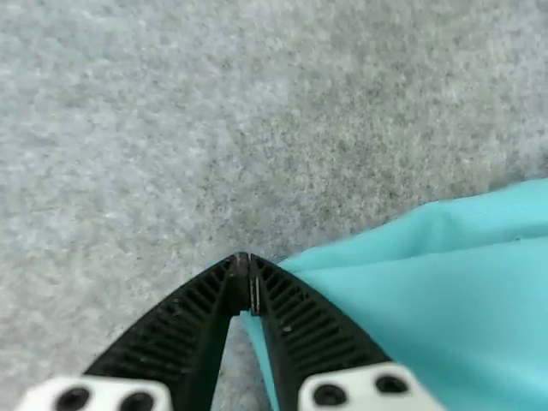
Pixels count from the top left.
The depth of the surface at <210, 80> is 13.1 cm.
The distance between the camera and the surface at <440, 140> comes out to 13.7 cm.
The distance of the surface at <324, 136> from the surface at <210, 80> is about 4.3 cm.
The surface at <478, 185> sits 13.8 cm from the camera.
